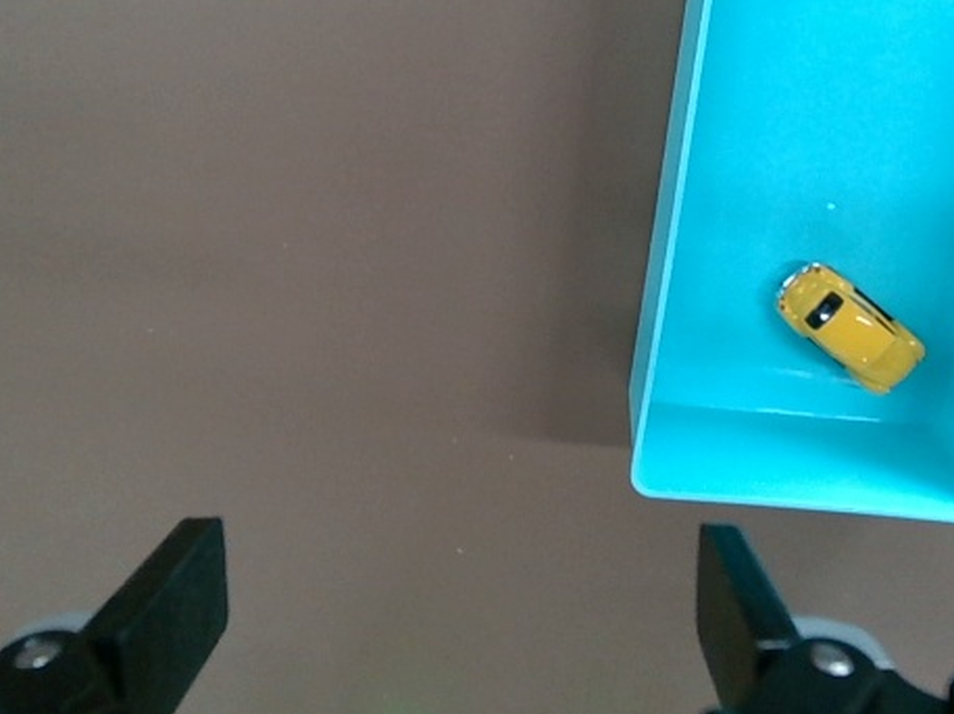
After a top-bottom mirror of this image, would the yellow beetle car sit in the right or left half?
right
If the turquoise bin seen at (917, 111) slid sideways at a constant speed, which way, left or right, would get it out of the photo sooner?
right
Would you be wrong to say the yellow beetle car is in neither the centre nor the right of the picture?
yes
